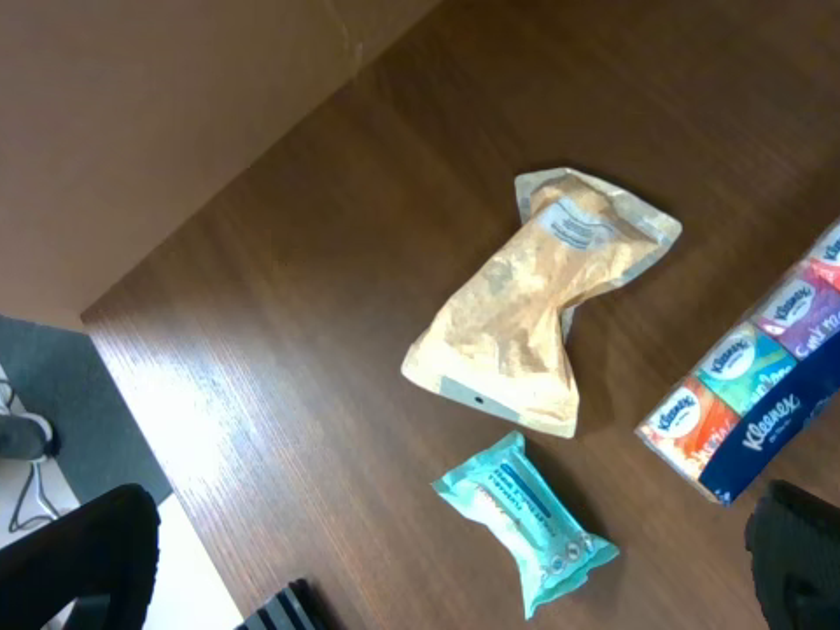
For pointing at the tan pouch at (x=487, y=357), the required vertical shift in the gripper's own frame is down.
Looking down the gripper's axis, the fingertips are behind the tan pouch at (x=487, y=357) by 12.5 in.
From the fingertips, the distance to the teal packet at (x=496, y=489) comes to 12.8 in.
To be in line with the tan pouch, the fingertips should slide 0.4 in to the right.
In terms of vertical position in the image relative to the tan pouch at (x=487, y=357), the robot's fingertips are further down.
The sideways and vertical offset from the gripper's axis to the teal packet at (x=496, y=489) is 0.6 in to the right and 8.6 in down.
